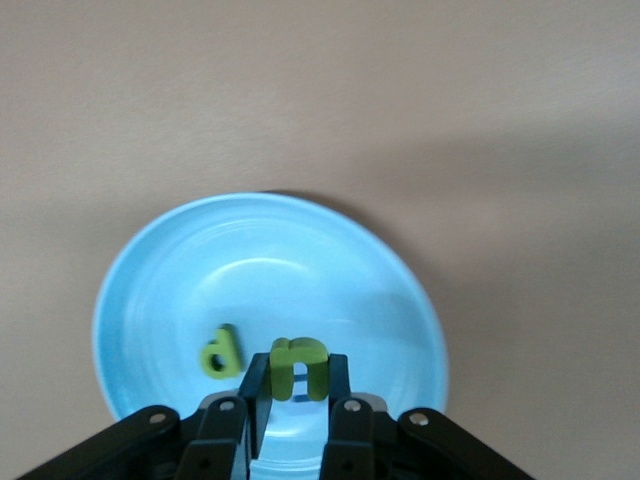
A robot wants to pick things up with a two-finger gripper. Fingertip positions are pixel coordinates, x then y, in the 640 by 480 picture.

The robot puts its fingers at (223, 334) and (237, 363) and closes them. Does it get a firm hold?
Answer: No

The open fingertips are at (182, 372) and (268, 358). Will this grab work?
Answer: Yes

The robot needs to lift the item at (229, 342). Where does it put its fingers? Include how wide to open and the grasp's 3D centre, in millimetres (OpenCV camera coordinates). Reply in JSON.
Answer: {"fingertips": [[185, 356], [254, 344]], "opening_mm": 47, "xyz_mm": [-63, 65, 237]}

